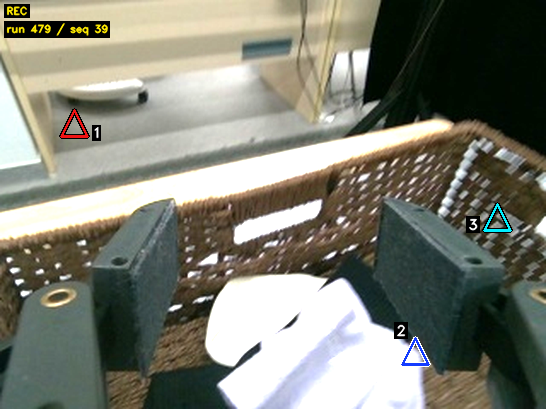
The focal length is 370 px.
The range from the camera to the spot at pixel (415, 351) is 26cm.
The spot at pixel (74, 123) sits 164cm from the camera.
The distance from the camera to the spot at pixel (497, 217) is 33cm.
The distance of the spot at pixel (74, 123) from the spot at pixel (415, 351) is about 179cm.
